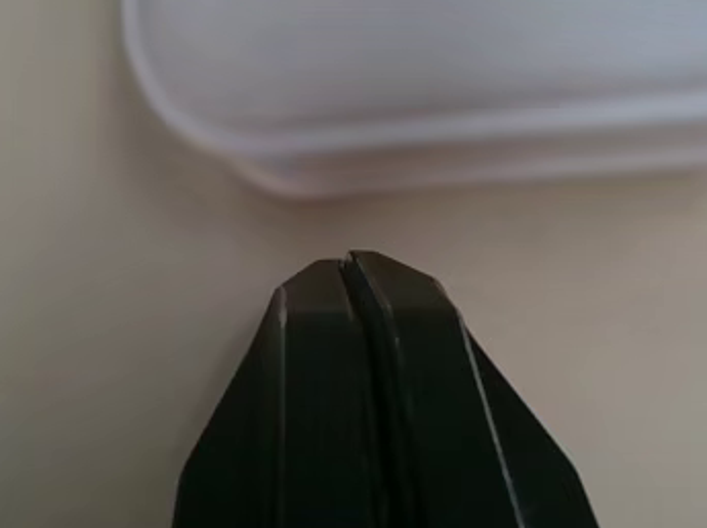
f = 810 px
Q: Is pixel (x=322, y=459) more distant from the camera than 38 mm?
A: yep
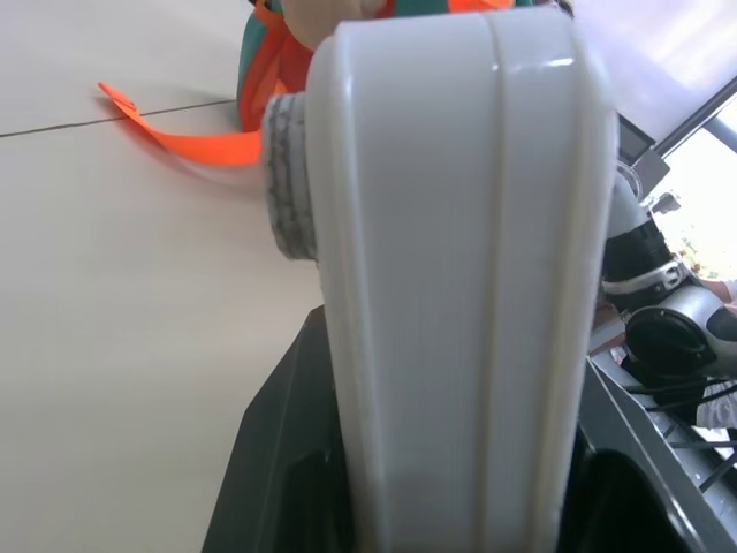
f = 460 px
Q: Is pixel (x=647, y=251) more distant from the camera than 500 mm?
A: nope
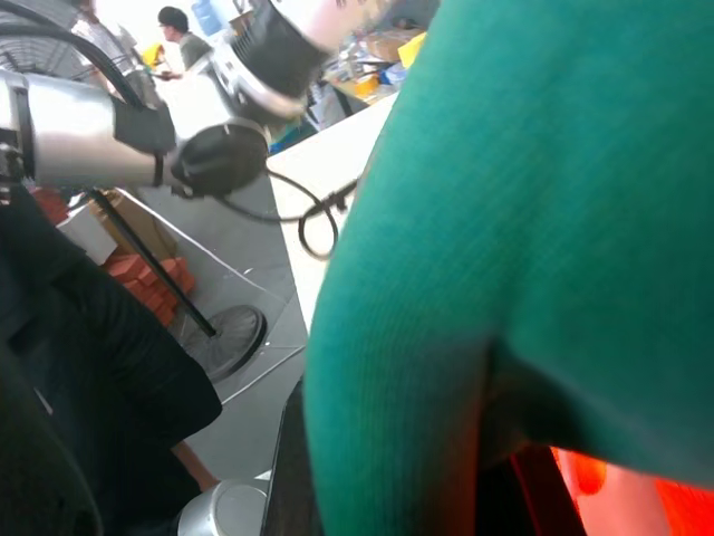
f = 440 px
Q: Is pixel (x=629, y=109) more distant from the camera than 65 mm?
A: nope
